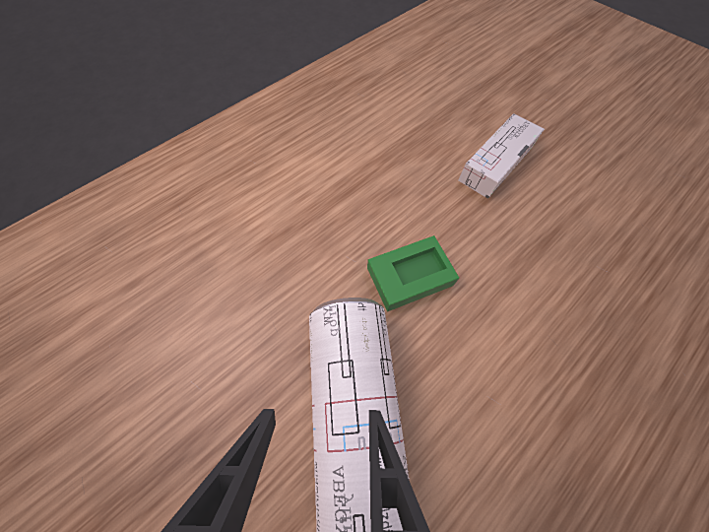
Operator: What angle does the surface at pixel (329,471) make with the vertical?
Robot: 51°
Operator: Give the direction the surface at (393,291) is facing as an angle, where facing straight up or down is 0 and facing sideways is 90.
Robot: 0°
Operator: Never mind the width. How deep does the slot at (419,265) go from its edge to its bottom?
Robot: 8 mm
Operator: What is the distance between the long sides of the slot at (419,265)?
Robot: 21 mm
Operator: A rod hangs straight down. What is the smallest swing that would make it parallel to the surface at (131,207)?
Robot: 90°
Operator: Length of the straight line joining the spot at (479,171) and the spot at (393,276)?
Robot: 129 mm
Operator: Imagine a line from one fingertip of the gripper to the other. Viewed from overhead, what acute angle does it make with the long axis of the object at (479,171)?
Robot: 49°
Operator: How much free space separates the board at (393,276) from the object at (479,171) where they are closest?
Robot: 77 mm
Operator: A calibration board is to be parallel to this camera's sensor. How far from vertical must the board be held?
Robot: 65°
